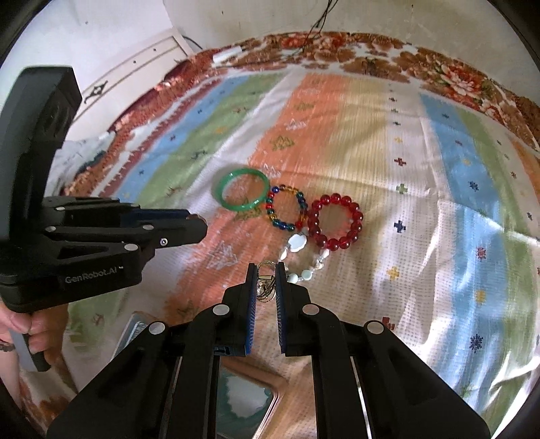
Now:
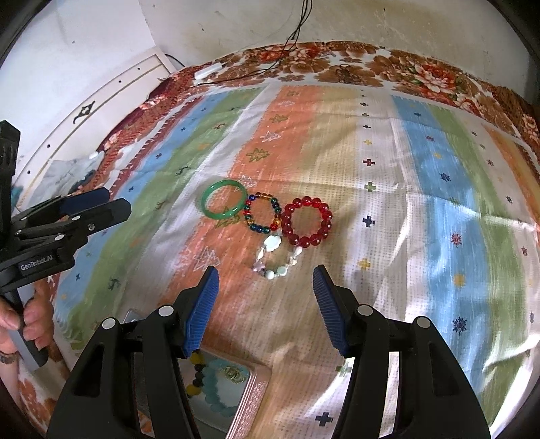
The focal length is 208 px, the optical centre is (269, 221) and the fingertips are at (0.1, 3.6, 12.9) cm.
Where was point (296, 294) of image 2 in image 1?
[320, 301]
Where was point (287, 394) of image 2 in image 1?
[302, 408]
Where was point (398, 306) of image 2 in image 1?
[424, 321]
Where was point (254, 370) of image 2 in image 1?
[270, 381]
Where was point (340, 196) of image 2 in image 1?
[371, 196]
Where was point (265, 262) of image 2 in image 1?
[288, 264]
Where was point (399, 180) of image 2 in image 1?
[430, 185]
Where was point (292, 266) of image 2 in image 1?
[318, 270]
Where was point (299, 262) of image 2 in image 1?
[325, 266]
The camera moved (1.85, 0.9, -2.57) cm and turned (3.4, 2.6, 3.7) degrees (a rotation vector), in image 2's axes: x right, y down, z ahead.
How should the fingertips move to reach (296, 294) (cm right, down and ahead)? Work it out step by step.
In image 1: (320, 301)
Lens distortion: too large to triangulate
Depth by eye: about 21.2 cm
Right of the camera: about 2.9 cm
Down from the camera: about 7.8 cm
From the fingertips = (right, down, depth) - fingertips = (2.9, 7.8, 21.2) - (0.1, 3.6, 12.9) = (2.8, 4.2, 8.3) cm
Between the fingers? no
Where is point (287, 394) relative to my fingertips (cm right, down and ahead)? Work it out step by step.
In image 1: (302, 408)
Lens distortion: too large to triangulate
Depth by eye: about 14.4 cm
Right of the camera: about 1.7 cm
Down from the camera: about 16.3 cm
From the fingertips = (right, down, depth) - fingertips = (1.7, 16.3, 14.4) - (0.1, 3.6, 12.9) = (1.6, 12.7, 1.5) cm
Between the fingers? no
